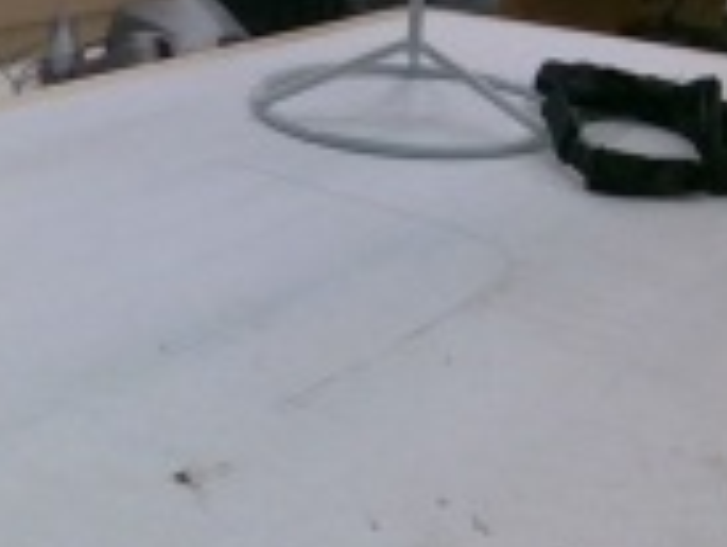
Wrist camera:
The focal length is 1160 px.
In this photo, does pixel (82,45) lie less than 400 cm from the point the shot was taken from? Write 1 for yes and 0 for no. 1
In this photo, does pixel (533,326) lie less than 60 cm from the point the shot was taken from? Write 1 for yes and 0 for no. 1
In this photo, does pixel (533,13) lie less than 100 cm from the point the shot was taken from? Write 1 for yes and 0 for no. 0
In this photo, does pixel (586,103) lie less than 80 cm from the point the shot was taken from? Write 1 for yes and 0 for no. 1
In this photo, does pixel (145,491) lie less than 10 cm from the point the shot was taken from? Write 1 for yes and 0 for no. 0
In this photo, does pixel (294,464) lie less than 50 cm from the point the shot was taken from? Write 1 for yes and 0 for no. 1
